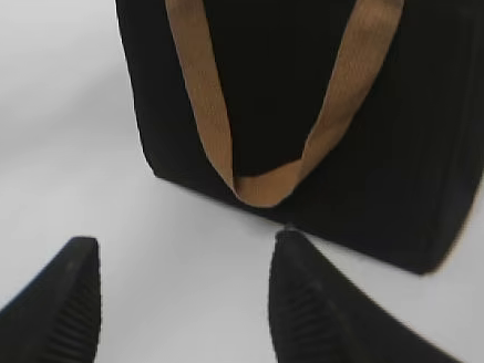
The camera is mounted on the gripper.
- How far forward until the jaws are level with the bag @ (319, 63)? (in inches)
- In the gripper's forward direction, the gap from the tips to the bag @ (319, 63) measures 8.2 inches.
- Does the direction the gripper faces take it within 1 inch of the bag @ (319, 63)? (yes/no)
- no
